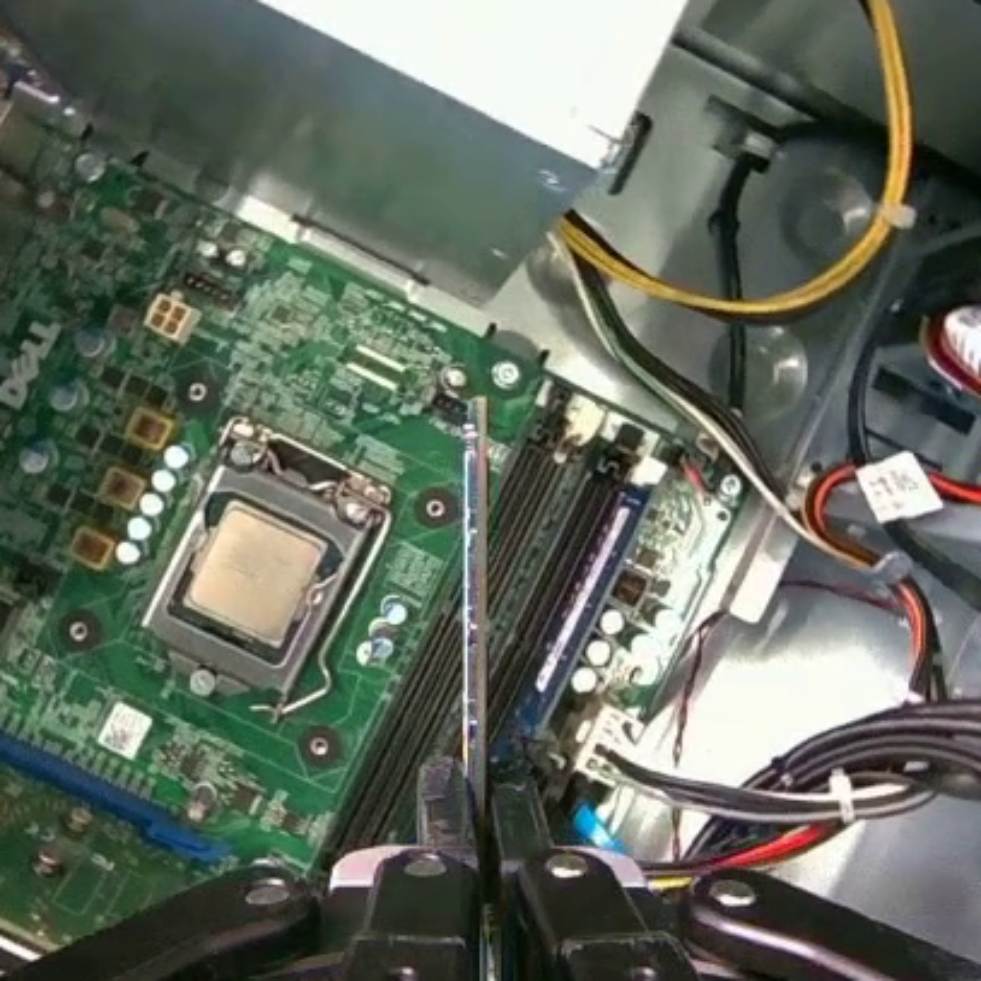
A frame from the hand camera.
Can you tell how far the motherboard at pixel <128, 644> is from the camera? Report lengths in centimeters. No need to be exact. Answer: I'd estimate 27cm.
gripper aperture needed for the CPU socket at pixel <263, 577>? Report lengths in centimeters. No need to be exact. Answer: roughly 5cm
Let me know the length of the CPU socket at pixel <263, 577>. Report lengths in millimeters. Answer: Roughly 70mm.
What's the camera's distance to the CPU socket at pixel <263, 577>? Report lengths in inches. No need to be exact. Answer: Its depth is about 10in.
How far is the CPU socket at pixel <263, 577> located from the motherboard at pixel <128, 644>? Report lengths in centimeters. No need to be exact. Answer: About 4cm.
